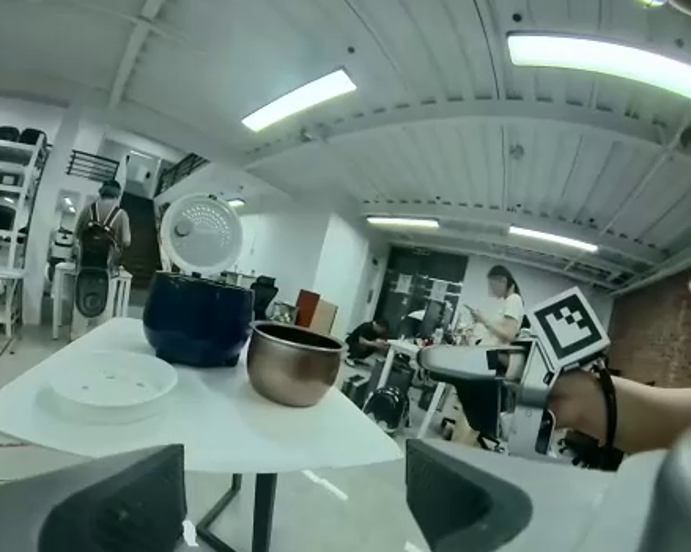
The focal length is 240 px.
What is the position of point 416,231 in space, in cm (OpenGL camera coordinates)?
(146.3, 92.6, -505.6)

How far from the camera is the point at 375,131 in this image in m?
2.308

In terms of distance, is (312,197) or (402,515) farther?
(312,197)

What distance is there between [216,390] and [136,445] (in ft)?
0.706

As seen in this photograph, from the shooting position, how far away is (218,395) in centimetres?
36.8

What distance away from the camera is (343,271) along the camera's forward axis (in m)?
4.520

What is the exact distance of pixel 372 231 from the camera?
201.96 inches

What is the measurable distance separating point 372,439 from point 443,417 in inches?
95.00

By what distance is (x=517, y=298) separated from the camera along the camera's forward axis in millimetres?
1524

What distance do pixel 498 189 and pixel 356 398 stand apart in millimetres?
3065

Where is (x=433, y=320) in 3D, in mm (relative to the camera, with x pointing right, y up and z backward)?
(1033, -482, -2733)

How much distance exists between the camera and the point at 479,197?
3267 mm

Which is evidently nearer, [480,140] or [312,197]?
[480,140]

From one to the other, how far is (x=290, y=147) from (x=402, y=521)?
362.4 centimetres

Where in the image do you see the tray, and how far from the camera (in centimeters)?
(114,382), 26.0 centimeters

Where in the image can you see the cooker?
(197,318)

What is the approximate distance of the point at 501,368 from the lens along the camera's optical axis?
204mm

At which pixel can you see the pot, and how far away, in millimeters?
(295, 364), 407 millimeters

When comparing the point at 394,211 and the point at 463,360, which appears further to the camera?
the point at 394,211

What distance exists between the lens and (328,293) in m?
4.216
